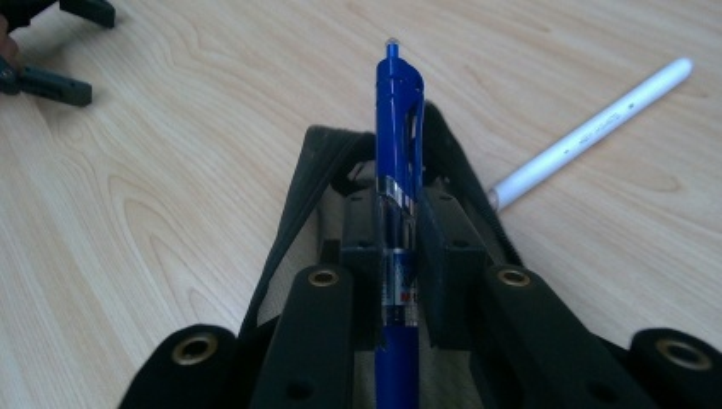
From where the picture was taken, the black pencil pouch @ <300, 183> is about 155 mm away.
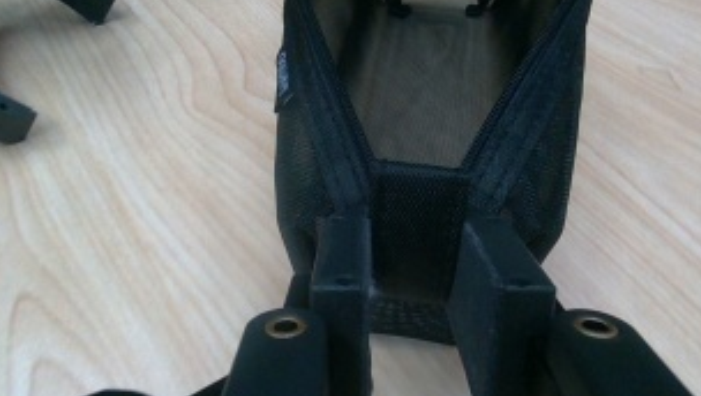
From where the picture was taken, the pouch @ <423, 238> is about 95 mm away.
